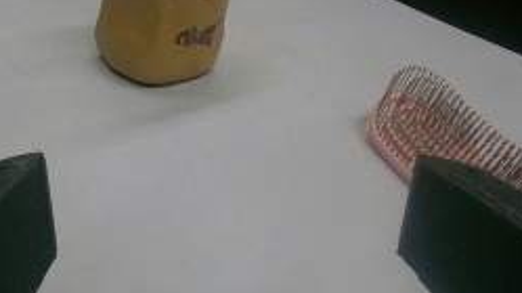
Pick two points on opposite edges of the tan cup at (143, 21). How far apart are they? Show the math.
Actual span ≈ 7.8 cm
Edge pixels: (97, 21), (223, 21)
Apparent span = 223 - 97 = 126 px
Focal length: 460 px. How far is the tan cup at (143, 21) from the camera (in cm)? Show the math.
Distance = focal length * actual span / apparent span = 460 * 7.8 / 126 = 28.5 cm
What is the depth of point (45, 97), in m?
0.258
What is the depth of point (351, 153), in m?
0.281
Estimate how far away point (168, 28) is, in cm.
26.7
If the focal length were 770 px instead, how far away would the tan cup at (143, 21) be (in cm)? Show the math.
Distance = focal length * actual span / apparent span = 770 * 7.8 / 126 = 47.7 cm
